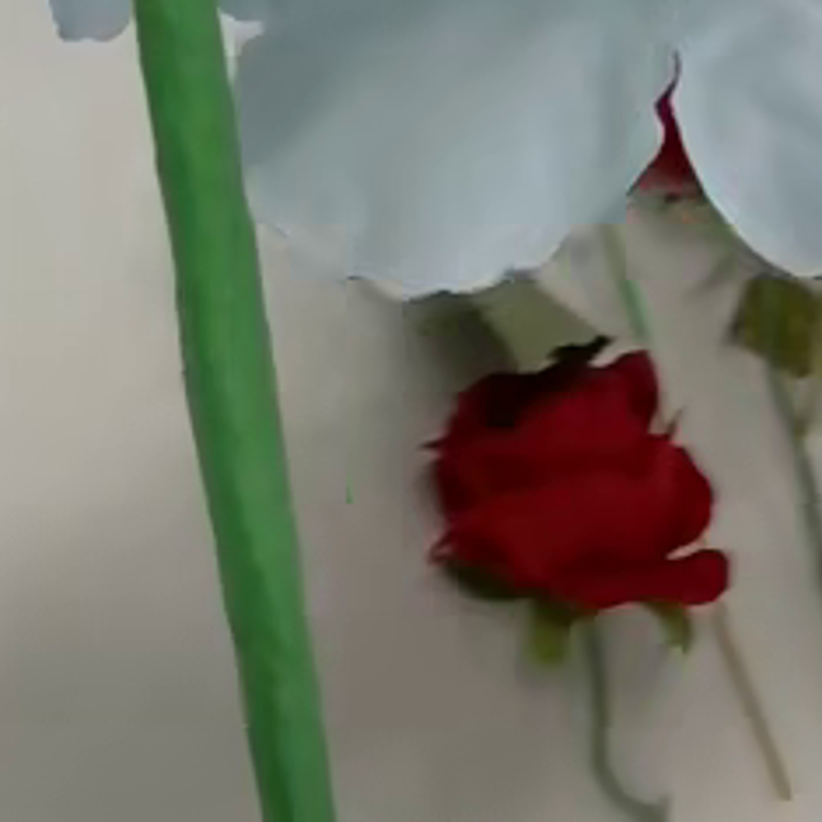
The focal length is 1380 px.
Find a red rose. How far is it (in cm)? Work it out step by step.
Pixel: (575, 484)
Opposite edges: (435, 480), (704, 480)
Span in pixels = 704 - 435 = 269 px
Physical span ≈ 7.6 cm
Depth = focal length · physical span / span in pixels = 1380 · 7.6 / 269 = 39.0 cm
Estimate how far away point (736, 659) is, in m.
0.45
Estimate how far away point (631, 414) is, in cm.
37.3
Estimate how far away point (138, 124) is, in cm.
38.8
